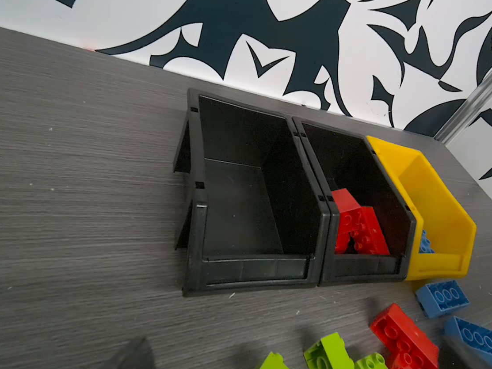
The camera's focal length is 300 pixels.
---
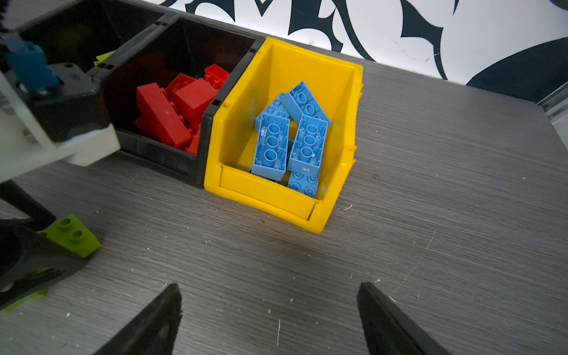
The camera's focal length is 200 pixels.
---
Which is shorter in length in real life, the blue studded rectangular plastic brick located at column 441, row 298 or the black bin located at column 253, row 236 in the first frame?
the blue studded rectangular plastic brick

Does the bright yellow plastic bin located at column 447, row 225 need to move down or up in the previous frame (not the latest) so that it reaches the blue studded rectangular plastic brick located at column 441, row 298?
down

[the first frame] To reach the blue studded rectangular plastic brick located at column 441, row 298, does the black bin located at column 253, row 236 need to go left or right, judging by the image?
right

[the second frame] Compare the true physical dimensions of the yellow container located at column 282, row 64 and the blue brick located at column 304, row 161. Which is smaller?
the blue brick

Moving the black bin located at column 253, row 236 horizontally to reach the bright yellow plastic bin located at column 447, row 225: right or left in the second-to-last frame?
right

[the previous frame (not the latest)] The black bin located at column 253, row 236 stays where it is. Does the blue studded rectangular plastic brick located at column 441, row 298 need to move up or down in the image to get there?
up

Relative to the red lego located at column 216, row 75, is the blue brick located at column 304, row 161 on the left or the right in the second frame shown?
right

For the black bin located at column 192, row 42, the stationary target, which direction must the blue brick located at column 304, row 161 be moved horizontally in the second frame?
left

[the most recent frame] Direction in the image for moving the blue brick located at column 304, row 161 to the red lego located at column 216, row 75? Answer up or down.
up

